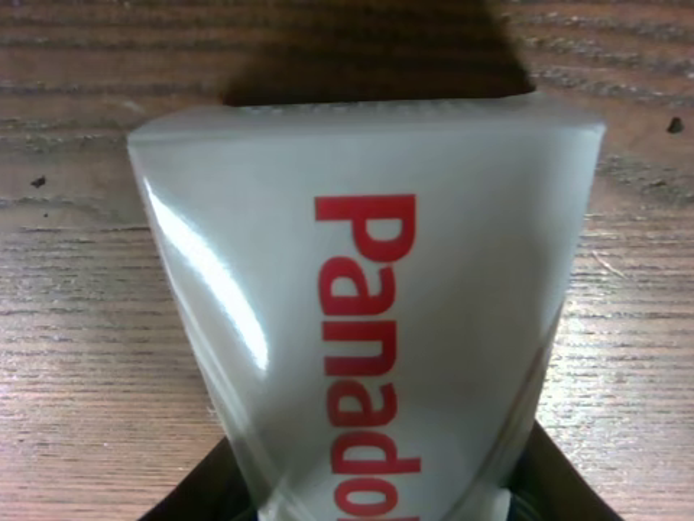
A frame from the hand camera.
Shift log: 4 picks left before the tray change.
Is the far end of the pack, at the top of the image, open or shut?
The far end looks shut.
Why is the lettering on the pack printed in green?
It isn't green, the lettering is red.
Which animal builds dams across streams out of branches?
The beaver
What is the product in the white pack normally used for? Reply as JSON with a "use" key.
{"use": "relieving pain and fever"}
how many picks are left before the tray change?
4 picks
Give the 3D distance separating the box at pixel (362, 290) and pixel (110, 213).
As the crow flies, the box at pixel (362, 290) to pixel (110, 213) is 50 millimetres.
